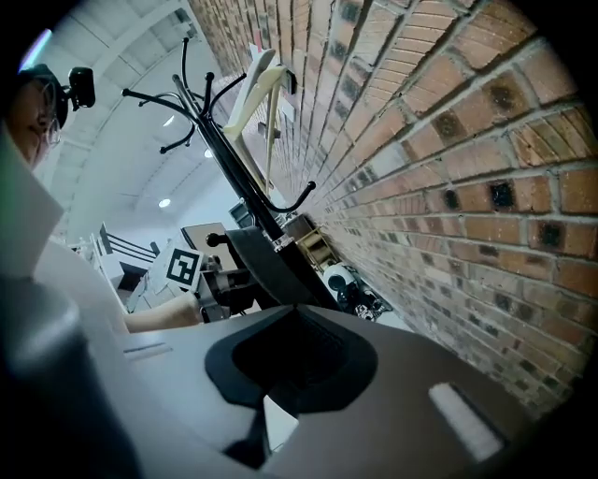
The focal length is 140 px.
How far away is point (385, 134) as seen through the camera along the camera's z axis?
0.23 metres

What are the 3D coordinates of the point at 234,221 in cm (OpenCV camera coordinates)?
(-277.1, -71.4, 573.6)

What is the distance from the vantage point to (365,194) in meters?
0.46

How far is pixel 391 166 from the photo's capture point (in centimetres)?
27.9

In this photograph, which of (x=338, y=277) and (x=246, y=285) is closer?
(x=246, y=285)

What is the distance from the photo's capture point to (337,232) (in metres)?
1.20

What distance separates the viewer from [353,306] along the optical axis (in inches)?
42.27

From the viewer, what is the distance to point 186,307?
207 millimetres

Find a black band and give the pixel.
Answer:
(266, 268)

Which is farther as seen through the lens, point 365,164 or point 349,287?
point 349,287

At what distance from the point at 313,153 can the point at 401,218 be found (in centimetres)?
48.8

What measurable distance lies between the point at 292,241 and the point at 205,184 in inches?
266.21

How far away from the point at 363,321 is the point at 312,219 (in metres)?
2.09

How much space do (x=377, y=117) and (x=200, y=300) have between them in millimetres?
477

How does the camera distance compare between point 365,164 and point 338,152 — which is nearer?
point 365,164

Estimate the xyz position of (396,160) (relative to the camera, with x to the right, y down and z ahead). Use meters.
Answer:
(0.215, -0.171, 0.253)

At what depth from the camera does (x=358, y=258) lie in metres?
1.12

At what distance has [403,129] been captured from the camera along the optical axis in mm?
187
